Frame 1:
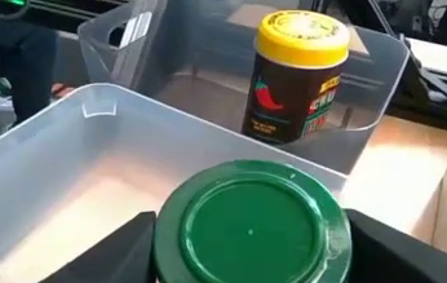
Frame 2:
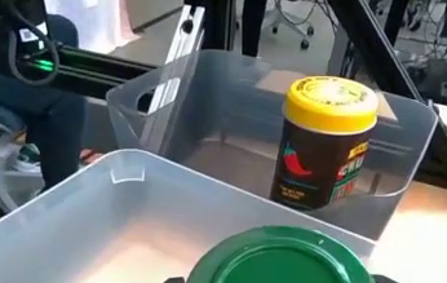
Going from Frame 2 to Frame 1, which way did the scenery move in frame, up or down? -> up
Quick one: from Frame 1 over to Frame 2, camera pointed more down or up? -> up
